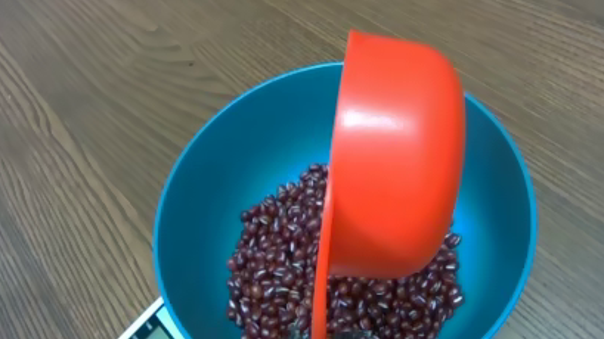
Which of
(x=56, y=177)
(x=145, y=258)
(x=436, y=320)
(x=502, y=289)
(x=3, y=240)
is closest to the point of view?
(x=502, y=289)

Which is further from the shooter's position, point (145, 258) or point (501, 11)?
point (501, 11)

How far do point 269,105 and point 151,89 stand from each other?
0.661 feet

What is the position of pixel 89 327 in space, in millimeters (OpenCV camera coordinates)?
(-136, 102, 311)

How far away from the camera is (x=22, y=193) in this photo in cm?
38.6

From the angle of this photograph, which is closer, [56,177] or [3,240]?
[3,240]

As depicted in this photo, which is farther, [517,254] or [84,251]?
[84,251]

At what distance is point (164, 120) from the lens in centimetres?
40.2

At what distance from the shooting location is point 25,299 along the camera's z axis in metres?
0.332

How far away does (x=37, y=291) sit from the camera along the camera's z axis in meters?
0.334

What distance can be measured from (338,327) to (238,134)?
0.114 m

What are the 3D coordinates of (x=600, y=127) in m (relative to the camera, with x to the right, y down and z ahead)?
(0.208, -0.030, 0.323)

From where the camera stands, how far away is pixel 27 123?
430 millimetres

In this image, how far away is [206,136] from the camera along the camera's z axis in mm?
249

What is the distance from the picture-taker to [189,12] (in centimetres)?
47.7

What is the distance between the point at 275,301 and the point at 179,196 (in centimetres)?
6.9

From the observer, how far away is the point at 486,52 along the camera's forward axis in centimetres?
38.0

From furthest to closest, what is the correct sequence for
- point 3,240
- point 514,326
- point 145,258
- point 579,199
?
1. point 3,240
2. point 145,258
3. point 579,199
4. point 514,326

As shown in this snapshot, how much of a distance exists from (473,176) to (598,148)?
0.442 ft

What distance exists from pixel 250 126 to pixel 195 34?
22.9 centimetres

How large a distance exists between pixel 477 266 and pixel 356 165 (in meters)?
0.170

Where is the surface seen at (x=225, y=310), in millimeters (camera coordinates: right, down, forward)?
(-37, 69, 236)

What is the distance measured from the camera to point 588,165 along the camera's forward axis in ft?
1.010
